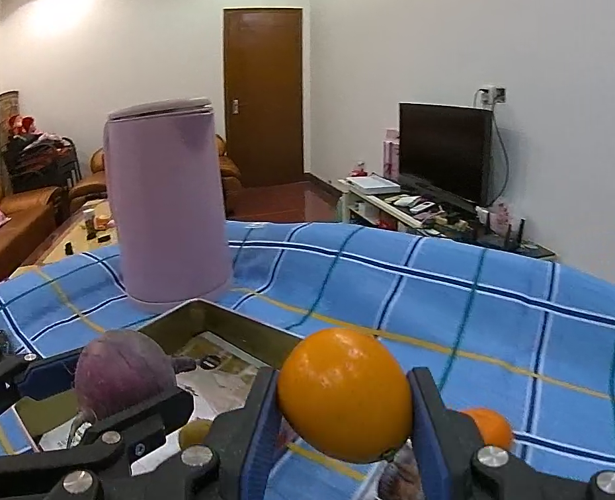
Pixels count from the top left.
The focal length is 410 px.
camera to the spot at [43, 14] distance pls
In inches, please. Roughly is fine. 127 in, roughly.
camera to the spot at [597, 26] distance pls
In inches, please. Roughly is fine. 41 in, roughly.
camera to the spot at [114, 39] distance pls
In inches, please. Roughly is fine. 142 in, roughly.
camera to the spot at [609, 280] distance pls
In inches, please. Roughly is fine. 47 in, roughly.
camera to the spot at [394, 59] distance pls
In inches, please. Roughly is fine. 99 in, roughly.
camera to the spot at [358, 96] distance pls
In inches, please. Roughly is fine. 123 in, roughly.
